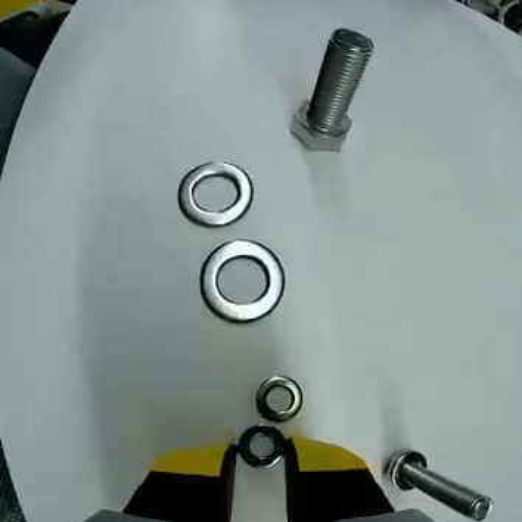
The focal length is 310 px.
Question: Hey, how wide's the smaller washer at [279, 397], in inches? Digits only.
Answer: 0.8

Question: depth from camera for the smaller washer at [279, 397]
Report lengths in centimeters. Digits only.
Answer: 12.5

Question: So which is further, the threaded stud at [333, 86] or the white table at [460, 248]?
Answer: white table

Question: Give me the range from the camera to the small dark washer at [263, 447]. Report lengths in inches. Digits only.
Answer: 4.7

